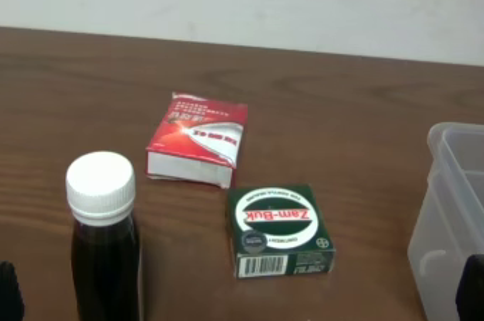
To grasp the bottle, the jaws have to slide left.
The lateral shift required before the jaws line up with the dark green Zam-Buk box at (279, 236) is 3cm to the right.
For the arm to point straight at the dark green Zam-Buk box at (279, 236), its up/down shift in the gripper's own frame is 13cm down.
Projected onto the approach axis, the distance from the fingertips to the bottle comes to 9cm.
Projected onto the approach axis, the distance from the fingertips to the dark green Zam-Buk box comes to 16cm.
